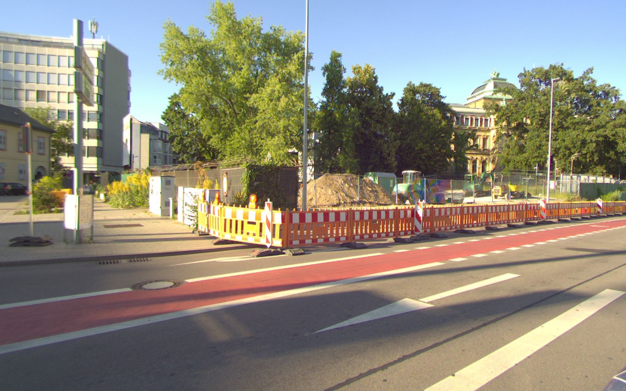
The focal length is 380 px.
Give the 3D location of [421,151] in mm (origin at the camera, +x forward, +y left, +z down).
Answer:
(51575, -15051, -5922)

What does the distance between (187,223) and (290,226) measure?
416 cm

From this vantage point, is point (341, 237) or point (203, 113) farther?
point (203, 113)

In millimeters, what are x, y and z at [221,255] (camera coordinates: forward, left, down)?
(9293, 2227, 1408)

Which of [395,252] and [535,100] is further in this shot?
[535,100]

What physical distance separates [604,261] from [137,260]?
34.0 ft

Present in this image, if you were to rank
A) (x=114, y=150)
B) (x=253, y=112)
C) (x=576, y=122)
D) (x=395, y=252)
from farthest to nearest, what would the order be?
(x=114, y=150)
(x=576, y=122)
(x=253, y=112)
(x=395, y=252)

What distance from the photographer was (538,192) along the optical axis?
148 ft

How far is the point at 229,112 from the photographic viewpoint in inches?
1683

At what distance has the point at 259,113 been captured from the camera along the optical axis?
3605 centimetres

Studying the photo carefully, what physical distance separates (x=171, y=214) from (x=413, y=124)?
1655 inches

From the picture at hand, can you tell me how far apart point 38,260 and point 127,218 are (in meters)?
7.76

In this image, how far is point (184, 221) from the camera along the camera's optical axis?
597 inches

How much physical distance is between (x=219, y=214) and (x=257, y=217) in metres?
1.35

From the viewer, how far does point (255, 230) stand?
1301cm

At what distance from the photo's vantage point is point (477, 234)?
45.2ft

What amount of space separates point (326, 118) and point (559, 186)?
34.3m

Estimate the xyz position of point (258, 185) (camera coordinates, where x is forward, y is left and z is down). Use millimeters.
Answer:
(15792, 2284, -405)

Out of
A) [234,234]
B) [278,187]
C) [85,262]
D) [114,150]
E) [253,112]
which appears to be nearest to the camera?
[85,262]

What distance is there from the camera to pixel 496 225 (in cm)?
1621

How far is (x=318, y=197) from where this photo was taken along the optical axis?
23398mm

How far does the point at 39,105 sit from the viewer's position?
61406mm

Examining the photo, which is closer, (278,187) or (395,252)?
(395,252)
